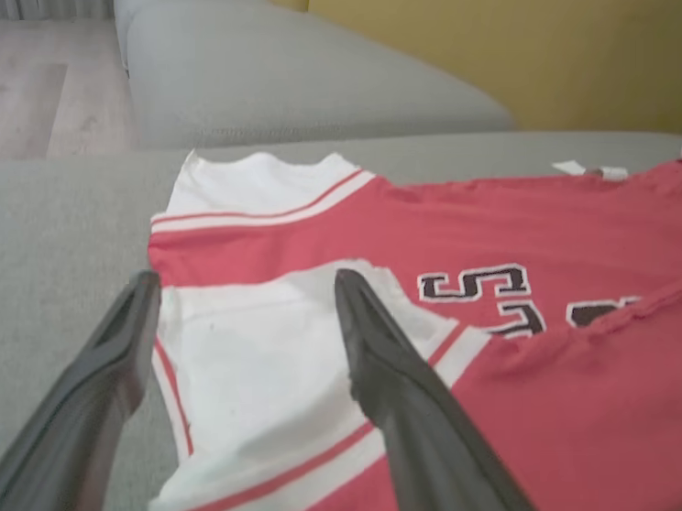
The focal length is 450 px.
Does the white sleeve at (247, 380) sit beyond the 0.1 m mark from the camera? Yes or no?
yes
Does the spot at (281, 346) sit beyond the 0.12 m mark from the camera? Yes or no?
yes
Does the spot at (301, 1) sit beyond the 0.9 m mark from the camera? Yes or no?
yes
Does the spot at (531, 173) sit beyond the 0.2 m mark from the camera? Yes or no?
yes
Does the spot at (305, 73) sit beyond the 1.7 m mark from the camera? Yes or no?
no
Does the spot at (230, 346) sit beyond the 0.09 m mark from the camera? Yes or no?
yes
